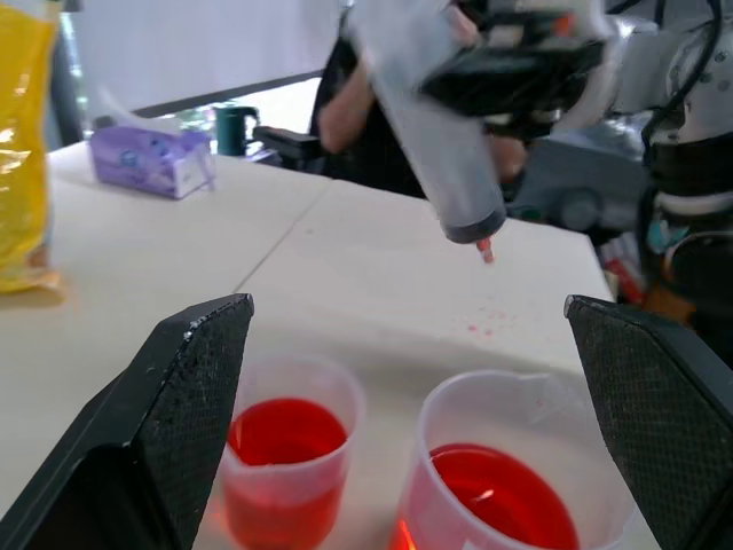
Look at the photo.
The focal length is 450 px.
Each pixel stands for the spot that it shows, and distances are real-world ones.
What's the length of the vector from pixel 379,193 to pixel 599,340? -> 63.1 cm
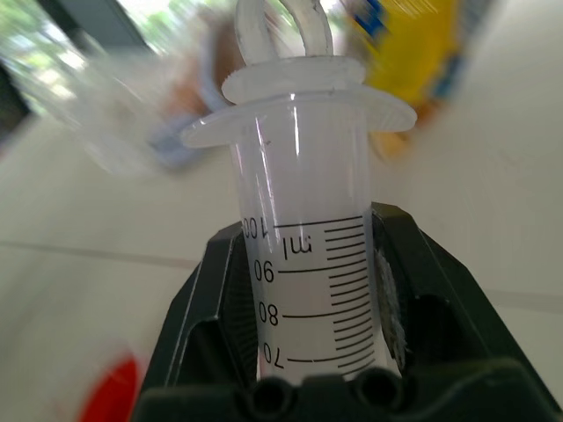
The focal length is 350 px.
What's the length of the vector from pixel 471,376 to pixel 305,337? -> 3.4 cm
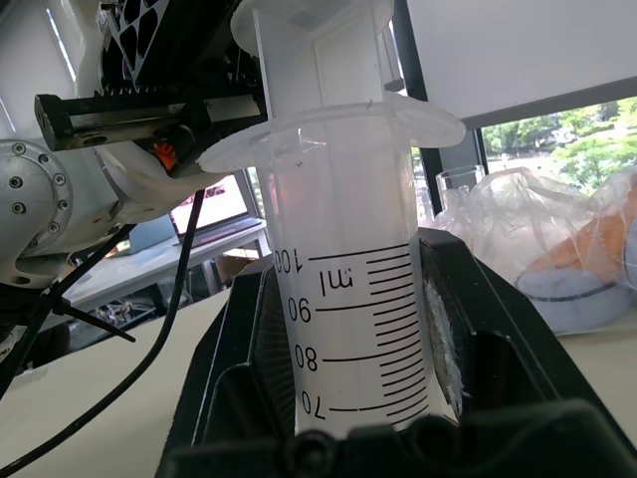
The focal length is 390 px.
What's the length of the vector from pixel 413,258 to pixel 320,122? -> 3.3 cm
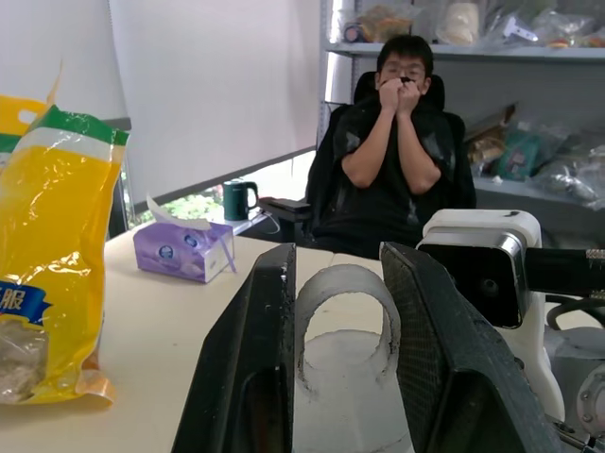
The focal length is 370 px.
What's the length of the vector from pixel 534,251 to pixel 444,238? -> 3.4 cm
